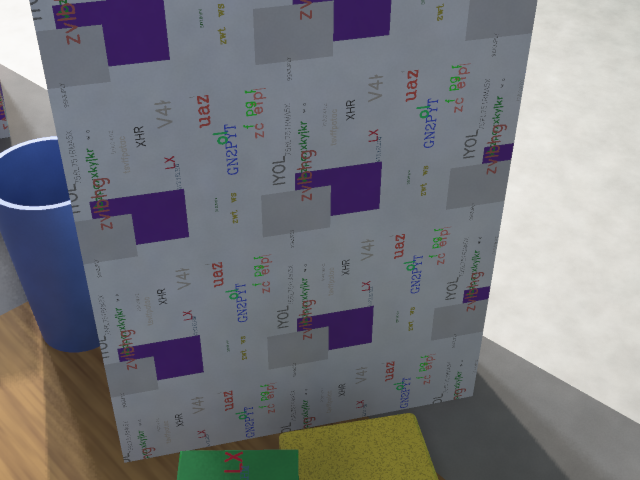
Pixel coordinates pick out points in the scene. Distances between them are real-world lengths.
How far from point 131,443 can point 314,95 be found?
8.42 inches

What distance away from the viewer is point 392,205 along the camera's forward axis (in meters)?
0.420

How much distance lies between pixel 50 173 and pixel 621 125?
1.782 meters

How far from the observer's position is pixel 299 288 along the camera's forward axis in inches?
17.26

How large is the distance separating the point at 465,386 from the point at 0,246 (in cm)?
32.1

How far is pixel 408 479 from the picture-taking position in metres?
0.432

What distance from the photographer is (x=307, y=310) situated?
44.9 centimetres

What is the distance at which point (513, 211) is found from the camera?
6.056 feet

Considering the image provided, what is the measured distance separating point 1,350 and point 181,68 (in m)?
0.270

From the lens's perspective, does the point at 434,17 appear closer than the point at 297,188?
Yes

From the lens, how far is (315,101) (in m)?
0.376

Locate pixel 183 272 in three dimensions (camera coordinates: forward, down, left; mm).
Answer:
(415, 14, 61)

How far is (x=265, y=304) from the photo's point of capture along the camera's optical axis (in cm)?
43.9

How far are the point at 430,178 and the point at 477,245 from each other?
0.171ft

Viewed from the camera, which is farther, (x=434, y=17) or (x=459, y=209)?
(x=459, y=209)

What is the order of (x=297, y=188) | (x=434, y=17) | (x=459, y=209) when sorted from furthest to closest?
1. (x=459, y=209)
2. (x=297, y=188)
3. (x=434, y=17)

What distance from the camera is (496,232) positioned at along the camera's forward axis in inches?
17.59

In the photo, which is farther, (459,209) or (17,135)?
(17,135)

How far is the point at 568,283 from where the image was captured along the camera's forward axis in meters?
1.683

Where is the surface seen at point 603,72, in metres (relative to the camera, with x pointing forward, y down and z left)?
(2.275, -0.408, -0.690)

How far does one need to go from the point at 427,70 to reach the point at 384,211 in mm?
71

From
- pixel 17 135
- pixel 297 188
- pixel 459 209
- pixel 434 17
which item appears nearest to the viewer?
pixel 434 17

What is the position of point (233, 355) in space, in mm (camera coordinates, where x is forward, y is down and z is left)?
(456, 56, 42)
